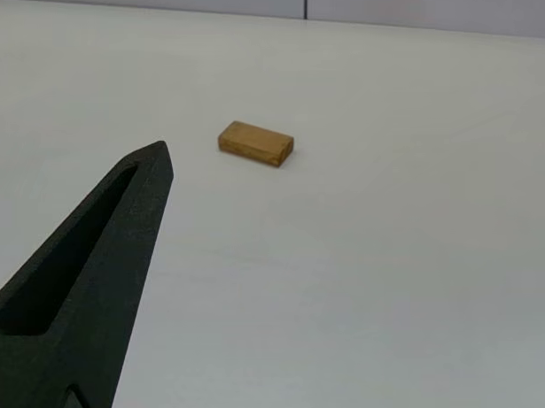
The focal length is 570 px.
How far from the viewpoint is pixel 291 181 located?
0.460m

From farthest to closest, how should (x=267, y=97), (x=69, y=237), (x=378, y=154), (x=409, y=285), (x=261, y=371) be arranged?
1. (x=267, y=97)
2. (x=378, y=154)
3. (x=409, y=285)
4. (x=261, y=371)
5. (x=69, y=237)

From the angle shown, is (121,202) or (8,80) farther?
(8,80)

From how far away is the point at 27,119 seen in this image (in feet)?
1.764

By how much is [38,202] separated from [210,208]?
130 millimetres

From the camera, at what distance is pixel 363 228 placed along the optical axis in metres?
0.418

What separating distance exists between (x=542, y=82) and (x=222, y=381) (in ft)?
1.476

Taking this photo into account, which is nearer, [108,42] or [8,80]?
[8,80]

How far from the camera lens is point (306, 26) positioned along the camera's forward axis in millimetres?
673

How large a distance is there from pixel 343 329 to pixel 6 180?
293 mm

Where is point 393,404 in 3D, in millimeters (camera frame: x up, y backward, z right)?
(-111, -316, 67)

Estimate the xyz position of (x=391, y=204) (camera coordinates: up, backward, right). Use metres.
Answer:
(0.000, -0.436, 0.093)

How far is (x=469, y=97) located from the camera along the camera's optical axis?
1.792 ft

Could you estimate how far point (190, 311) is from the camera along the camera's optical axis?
0.370 m

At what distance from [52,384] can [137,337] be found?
0.953 ft

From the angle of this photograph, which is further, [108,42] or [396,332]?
[108,42]

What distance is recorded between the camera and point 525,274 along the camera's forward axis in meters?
0.378

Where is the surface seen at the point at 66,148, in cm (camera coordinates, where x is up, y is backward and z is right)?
(4.8, -50.4, -17.2)

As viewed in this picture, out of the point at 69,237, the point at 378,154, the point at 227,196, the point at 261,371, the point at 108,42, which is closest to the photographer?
the point at 69,237

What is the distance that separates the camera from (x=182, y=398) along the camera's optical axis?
32.7 centimetres

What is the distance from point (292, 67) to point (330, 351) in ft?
1.132

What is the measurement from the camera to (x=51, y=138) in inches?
20.20

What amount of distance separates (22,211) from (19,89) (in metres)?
0.184
